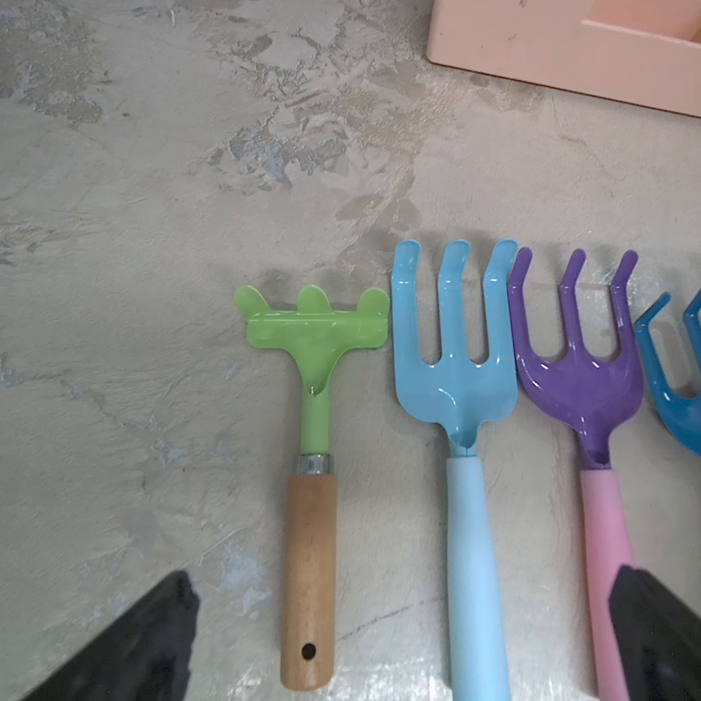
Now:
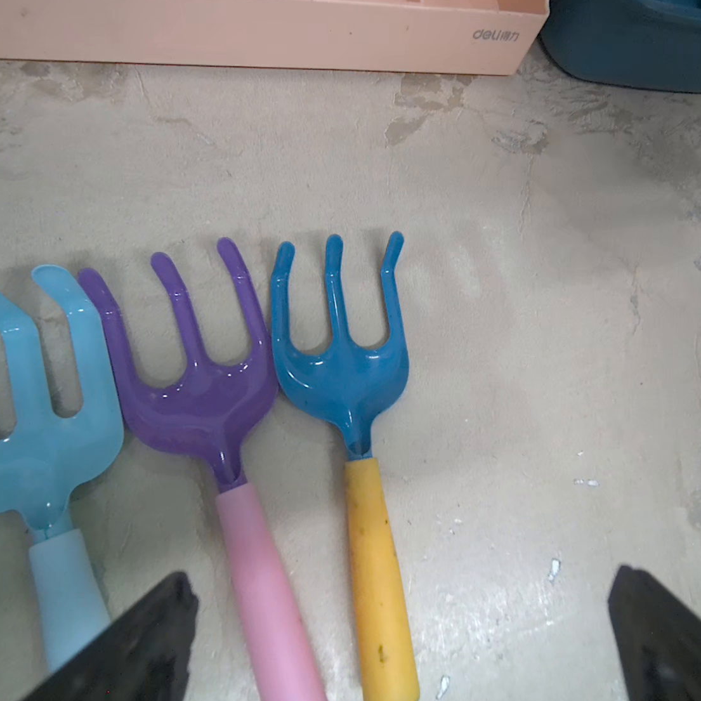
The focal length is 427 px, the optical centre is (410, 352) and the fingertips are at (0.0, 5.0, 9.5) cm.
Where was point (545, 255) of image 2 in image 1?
out of view
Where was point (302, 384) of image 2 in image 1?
[673, 405]
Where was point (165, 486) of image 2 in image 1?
[530, 446]
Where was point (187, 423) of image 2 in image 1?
[564, 399]
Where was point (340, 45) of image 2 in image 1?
out of view
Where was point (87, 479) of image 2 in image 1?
[492, 420]
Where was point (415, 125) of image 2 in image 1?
out of view
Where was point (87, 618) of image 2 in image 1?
[482, 531]
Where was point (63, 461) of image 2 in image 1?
[470, 398]
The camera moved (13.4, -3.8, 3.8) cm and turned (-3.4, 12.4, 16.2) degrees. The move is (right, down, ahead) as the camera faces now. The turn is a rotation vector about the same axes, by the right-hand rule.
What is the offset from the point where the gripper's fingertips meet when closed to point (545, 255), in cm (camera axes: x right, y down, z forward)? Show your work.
In image 1: out of view, so can't triangulate
Depth by eye ≈ 27.3 cm
Right of the camera ≈ 8.6 cm
Down from the camera ≈ -5.8 cm
From the fingertips = (right, down, depth) - fingertips = (8.6, -5.8, 27.3) - (0.0, 5.0, 9.5) = (8.6, -10.8, 17.8) cm
Between the fingers? no
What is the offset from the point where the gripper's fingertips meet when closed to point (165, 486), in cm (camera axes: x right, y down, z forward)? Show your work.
In image 1: (530, 446)
Lens distortion: small
Without the rotation = (530, 446) rotated by (3.4, -12.4, -16.2) degrees = (452, 394)
Shift in x = 452 - 165 = 287 px
Pixels from centre = 452 - 410 = 42 px
Depth = (focal length × move right - pixels from centre × move ahead) / shift = (427 × 13.4 - 42 × 3.8) / 287 = (5721.8 - 159.6) / 287 = 5562.2 / 287 = 19.4 cm
Right of the camera ≈ -11.1 cm
Down from the camera ≈ 5.7 cm
From the fingertips = (right, down, depth) - fingertips = (-11.1, 5.7, 19.4) - (0.0, 5.0, 9.5) = (-11.1, 0.7, 9.9) cm
Between the fingers? no
